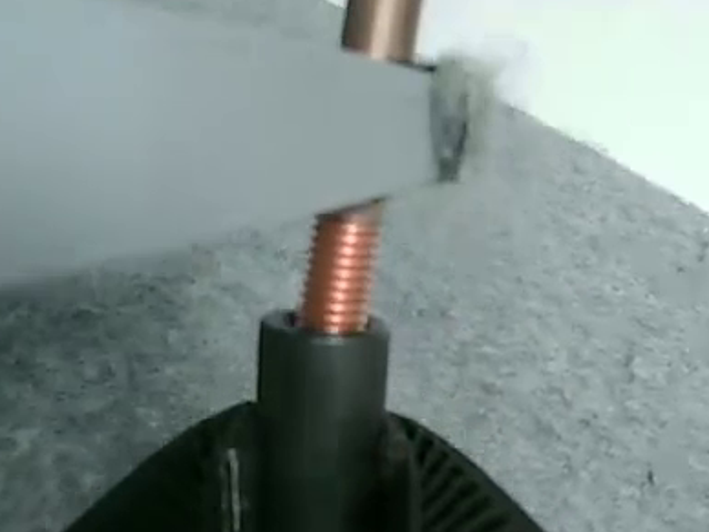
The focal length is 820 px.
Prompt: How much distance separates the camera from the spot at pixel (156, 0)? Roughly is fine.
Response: The camera is 498mm from the spot at pixel (156, 0).

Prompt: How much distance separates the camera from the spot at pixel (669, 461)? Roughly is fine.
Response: The camera is 298mm from the spot at pixel (669, 461).

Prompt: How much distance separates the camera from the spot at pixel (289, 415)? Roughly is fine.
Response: The camera is 114mm from the spot at pixel (289, 415).

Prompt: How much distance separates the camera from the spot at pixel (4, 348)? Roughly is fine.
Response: The camera is 265mm from the spot at pixel (4, 348).

